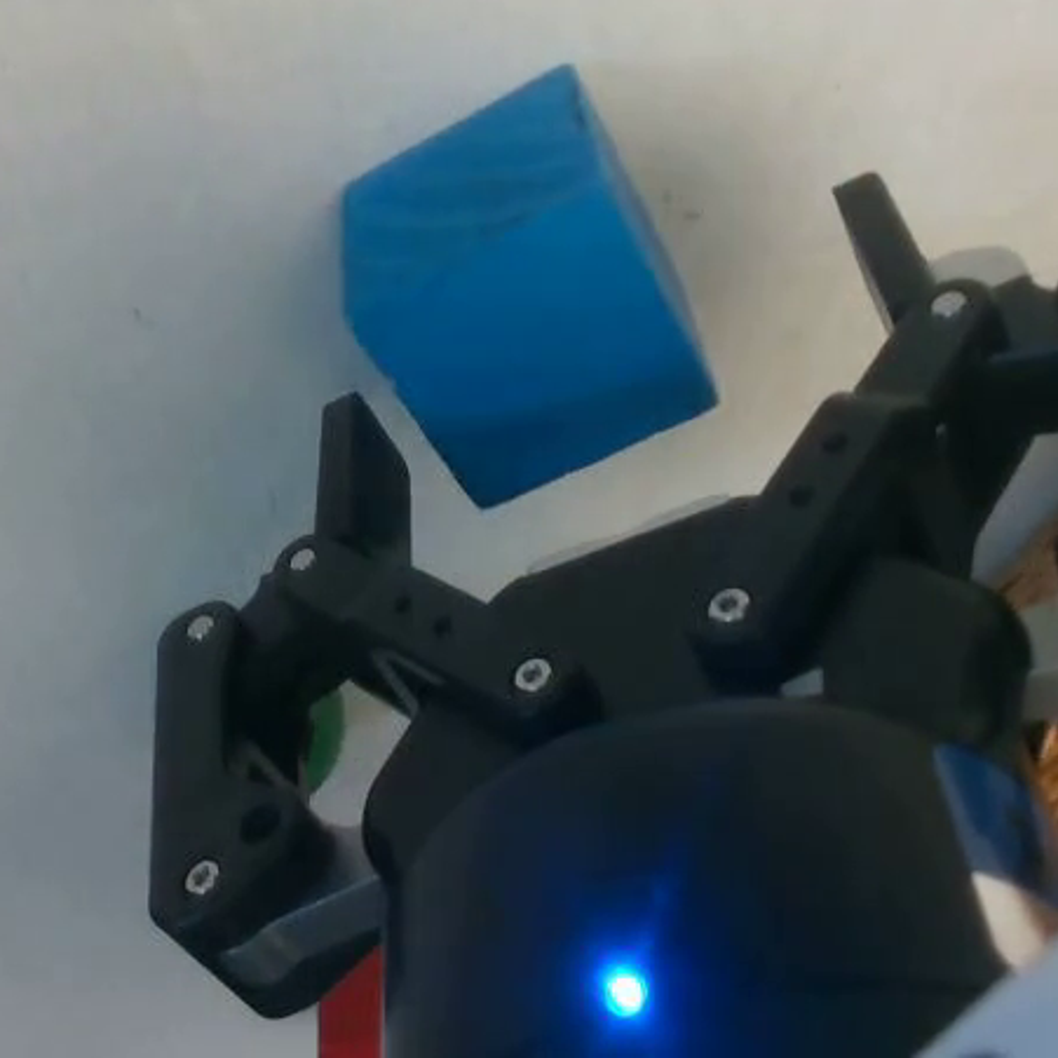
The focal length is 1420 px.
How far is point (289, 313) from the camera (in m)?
0.290
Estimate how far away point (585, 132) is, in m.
0.234
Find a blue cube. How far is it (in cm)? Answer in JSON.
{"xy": [514, 296], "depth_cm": 23.0}
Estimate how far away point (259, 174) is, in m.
0.271
